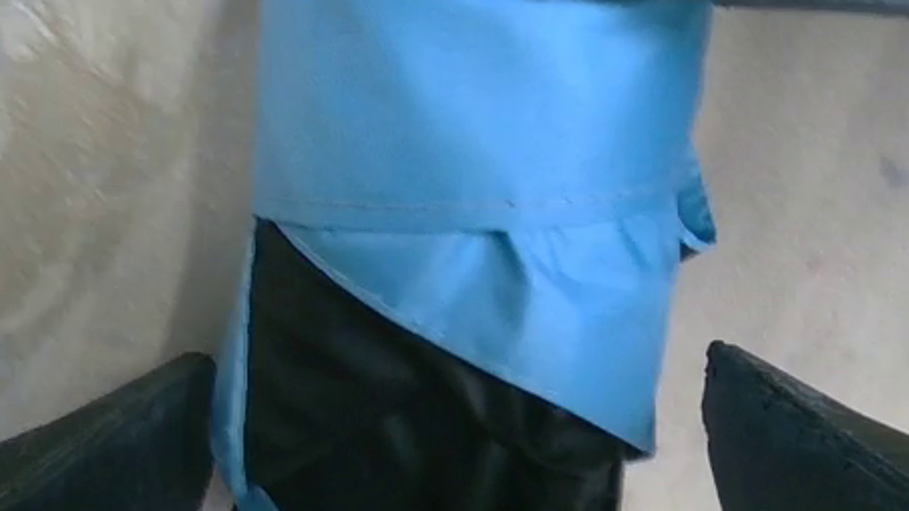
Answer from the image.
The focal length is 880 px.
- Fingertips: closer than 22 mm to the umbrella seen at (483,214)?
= no
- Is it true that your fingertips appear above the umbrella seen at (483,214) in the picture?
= no
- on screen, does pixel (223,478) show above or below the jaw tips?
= below
